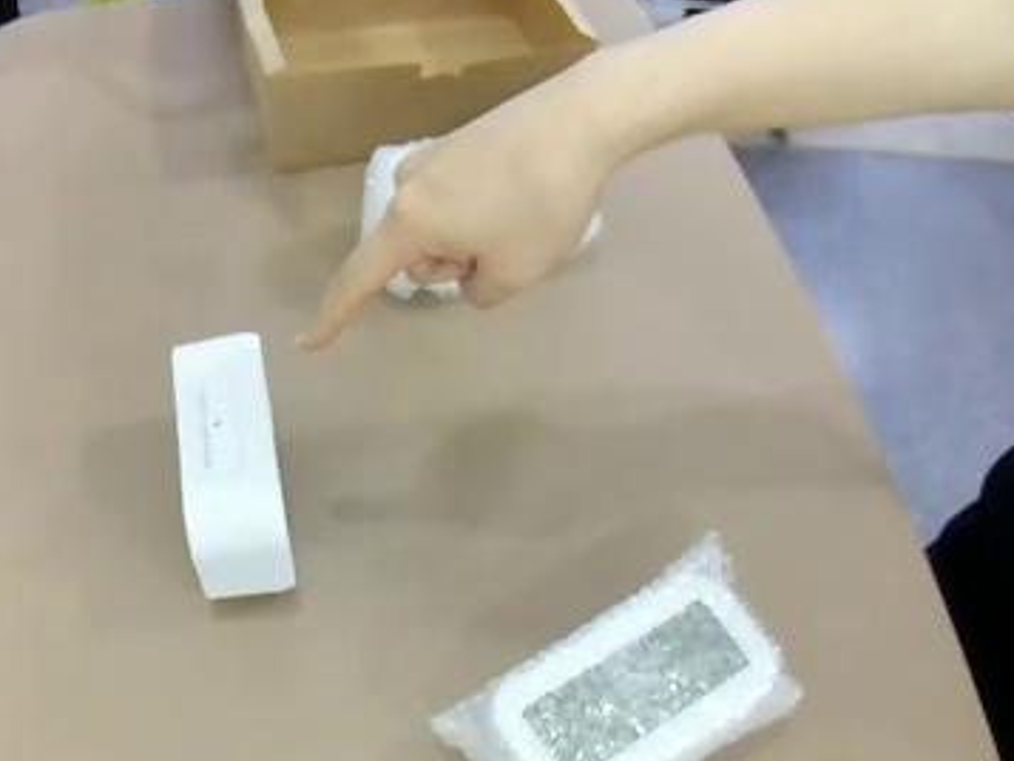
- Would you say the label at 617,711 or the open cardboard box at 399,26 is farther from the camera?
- the open cardboard box
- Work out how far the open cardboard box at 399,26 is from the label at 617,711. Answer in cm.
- approx. 64.0cm
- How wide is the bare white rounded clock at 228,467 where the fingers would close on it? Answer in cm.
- approx. 4.9cm
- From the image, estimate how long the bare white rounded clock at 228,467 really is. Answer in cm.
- approx. 14.0cm
